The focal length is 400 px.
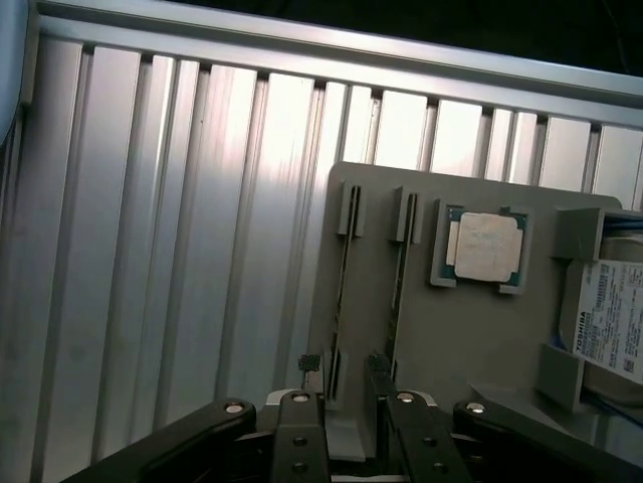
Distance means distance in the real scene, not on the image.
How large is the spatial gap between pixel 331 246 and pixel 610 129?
217 mm

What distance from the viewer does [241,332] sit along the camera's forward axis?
0.27m

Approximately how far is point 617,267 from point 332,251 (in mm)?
167

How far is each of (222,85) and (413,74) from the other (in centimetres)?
13.2

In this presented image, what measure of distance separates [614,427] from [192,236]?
1.090 ft

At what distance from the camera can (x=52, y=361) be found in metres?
0.27

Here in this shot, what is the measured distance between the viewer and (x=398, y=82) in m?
0.27

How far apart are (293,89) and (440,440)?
0.24m

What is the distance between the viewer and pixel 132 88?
26.7cm

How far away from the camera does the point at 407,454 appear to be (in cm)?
8.0

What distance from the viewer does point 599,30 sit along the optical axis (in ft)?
3.68

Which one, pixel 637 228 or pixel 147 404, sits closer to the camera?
pixel 637 228

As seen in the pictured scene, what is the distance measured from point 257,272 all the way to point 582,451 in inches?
8.45

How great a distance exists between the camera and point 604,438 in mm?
285

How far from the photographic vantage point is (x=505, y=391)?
271mm

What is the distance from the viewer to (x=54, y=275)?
26.6cm

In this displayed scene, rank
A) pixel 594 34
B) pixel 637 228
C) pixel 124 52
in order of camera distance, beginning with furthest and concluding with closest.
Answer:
pixel 594 34, pixel 124 52, pixel 637 228

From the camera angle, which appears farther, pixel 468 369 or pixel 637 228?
pixel 468 369

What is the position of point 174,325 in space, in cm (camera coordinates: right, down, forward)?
(-10.0, 5.4, 26.9)

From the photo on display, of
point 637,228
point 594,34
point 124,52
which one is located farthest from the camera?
point 594,34

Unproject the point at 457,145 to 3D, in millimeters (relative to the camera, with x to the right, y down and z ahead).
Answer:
(96, -71, 275)

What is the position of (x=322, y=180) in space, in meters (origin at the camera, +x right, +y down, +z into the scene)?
(0.001, -0.045, 0.272)
